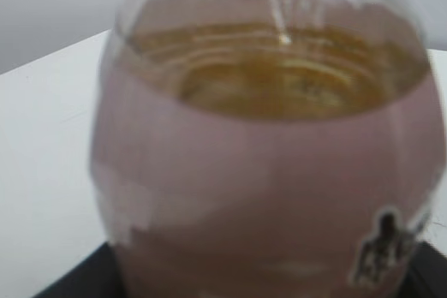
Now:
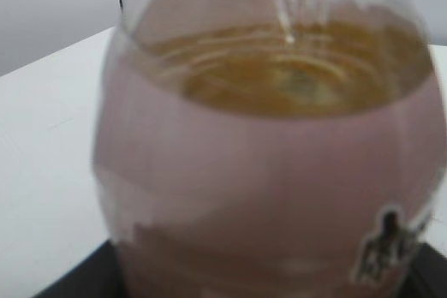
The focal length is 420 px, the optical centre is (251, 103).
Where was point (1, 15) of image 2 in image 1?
[4, 12]
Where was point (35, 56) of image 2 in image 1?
[37, 53]
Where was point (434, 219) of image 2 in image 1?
[432, 221]
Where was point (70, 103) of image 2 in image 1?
[72, 101]
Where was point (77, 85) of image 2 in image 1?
[79, 83]
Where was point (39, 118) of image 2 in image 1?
[41, 116]
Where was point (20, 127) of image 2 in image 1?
[23, 124]
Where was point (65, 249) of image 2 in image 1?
[66, 248]
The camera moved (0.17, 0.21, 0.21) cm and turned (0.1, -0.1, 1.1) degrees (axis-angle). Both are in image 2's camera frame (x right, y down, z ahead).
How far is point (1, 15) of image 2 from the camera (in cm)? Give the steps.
Match in image 1: (4, 12)
Lens distortion: small
Without the rotation = (4, 12) rotated by (-0.1, 0.1, -1.1) degrees = (3, 18)
Parallax in y = 18 - 15 = 3 px, too small to triangulate
Estimated depth ≈ 47.6 cm
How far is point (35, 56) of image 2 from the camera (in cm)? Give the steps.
Match in image 1: (37, 53)
Lens distortion: small
Without the rotation = (37, 53) rotated by (-0.1, 0.1, -1.1) degrees = (37, 58)
Parallax in x = 37 - 35 = 2 px, too small to triangulate
Estimated depth ≈ 52.2 cm
